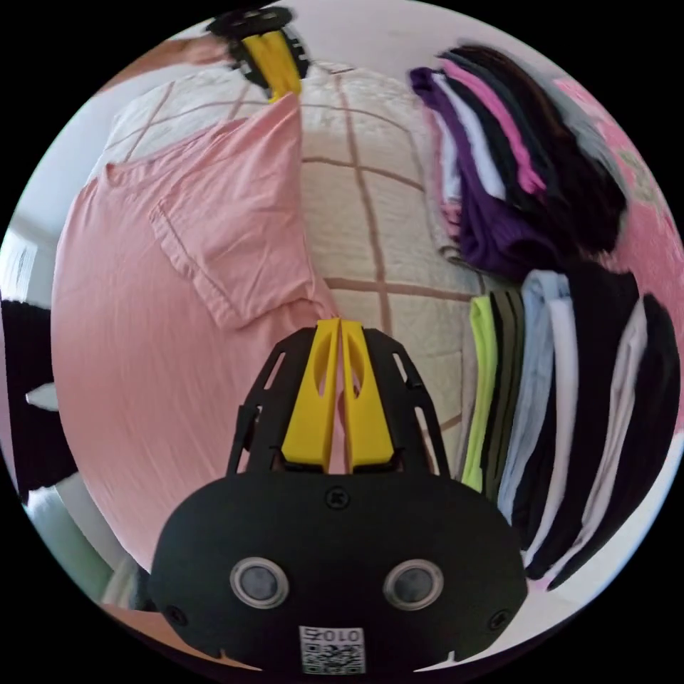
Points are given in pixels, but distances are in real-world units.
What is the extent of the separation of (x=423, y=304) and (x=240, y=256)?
20.7cm

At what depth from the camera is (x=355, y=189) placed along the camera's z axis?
19.8cm

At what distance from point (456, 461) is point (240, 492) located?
1.049ft

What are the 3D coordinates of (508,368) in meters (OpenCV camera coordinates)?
(0.159, 0.018, 0.151)

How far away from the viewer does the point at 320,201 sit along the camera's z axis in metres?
0.187

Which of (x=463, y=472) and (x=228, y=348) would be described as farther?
(x=463, y=472)

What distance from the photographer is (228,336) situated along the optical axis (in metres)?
0.159

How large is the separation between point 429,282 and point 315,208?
16.2 centimetres

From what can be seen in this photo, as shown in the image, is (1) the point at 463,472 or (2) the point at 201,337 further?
(1) the point at 463,472

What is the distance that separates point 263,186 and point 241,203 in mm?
32

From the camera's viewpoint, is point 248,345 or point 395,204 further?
point 395,204

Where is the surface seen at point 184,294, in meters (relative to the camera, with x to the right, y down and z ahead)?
(-0.149, -0.052, 0.148)

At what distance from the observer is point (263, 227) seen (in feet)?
0.539

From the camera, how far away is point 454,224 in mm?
203

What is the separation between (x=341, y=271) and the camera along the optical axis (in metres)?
0.195

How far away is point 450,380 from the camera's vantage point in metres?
0.241

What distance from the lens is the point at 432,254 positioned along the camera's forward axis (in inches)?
9.12

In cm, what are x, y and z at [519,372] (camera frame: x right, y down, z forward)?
(17.7, 2.2, 15.1)

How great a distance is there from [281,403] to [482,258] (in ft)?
0.833

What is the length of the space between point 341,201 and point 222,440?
283mm

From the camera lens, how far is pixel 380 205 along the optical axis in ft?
0.682
